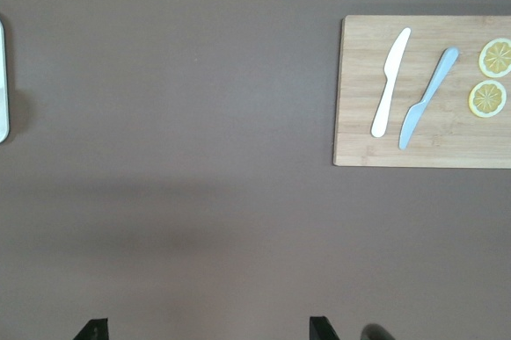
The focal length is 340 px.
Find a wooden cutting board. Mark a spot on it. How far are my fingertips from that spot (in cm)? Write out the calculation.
Where the fingertips would meet: pixel (209, 322), depth ≈ 16.4 cm
Wooden cutting board: pixel (451, 136), depth ≈ 56.8 cm
Ahead = object depth − fingertip depth = 56.8 − 16.4 = 40.4 cm
Right of the fingertips ≈ 38.1 cm
Down from the fingertips ≈ -16.5 cm
Straight-line distance = √(ahead² + right² + down²) = √(40.4² + 38.1² + (-16.5)²) = 57.9 cm
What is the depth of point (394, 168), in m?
0.589
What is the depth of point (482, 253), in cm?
61.6
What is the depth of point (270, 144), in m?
0.586
